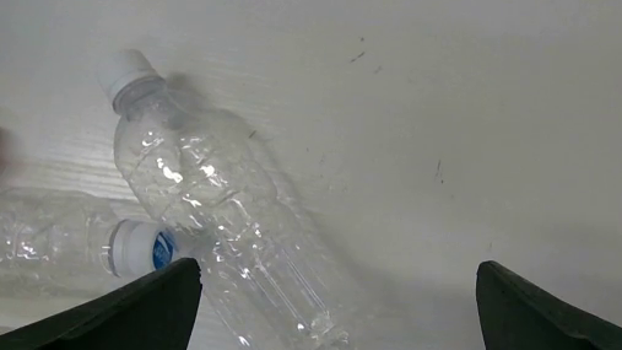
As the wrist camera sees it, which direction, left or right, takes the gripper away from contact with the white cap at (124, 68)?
right
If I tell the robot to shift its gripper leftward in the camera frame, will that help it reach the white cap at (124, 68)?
yes
